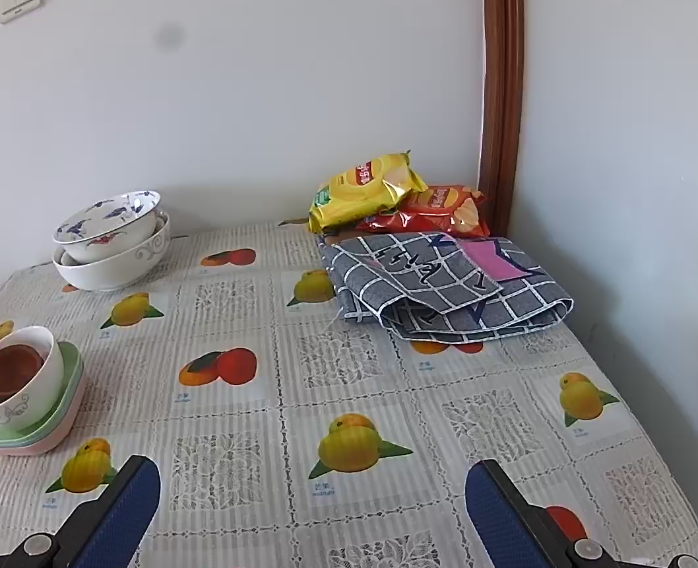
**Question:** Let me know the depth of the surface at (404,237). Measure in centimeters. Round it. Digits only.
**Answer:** 54

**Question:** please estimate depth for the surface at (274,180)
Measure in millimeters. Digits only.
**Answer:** 699

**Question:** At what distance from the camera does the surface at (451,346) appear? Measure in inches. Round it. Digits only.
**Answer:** 17

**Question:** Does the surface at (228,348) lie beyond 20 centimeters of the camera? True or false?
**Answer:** true

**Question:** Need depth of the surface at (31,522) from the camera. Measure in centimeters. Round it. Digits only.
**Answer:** 23

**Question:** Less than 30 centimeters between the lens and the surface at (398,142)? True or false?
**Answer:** false

